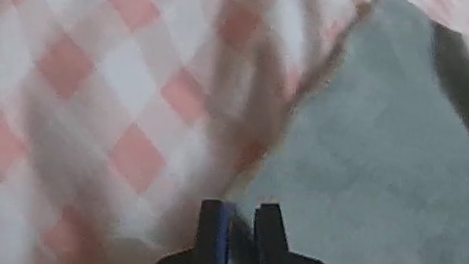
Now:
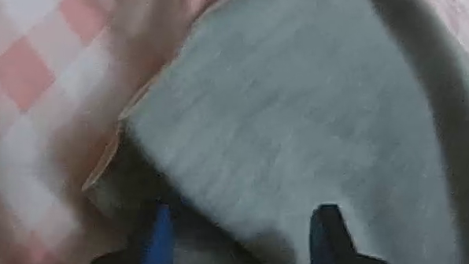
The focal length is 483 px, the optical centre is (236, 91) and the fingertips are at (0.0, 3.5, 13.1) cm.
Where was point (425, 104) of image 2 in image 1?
out of view
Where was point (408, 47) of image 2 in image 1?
out of view
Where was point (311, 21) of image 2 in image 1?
[389, 102]
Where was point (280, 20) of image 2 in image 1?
[363, 103]
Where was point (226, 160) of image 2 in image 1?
[319, 234]
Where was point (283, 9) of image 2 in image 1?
[366, 93]
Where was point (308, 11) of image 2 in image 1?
[386, 93]
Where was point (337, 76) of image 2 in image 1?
[412, 152]
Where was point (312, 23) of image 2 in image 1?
[390, 104]
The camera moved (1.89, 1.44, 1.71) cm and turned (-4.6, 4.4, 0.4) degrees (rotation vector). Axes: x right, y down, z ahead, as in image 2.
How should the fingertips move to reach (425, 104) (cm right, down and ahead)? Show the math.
In image 1: out of view, so can't triangulate
Depth by eye ≈ 18.3 cm
Right of the camera ≈ 7.6 cm
Down from the camera ≈ 0.5 cm
Offset = (right, down, depth) - fingertips = (7.6, 0.5, 18.3) - (0.0, 3.5, 13.1) = (7.6, -3.0, 5.2) cm
Between the fingers? no
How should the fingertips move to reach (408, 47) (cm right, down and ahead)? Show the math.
In image 1: out of view, so can't triangulate
Depth by eye ≈ 18.7 cm
Right of the camera ≈ 7.0 cm
Down from the camera ≈ -1.8 cm
Offset = (right, down, depth) - fingertips = (7.0, -1.8, 18.7) - (0.0, 3.5, 13.1) = (7.0, -5.3, 5.6) cm
Between the fingers? no
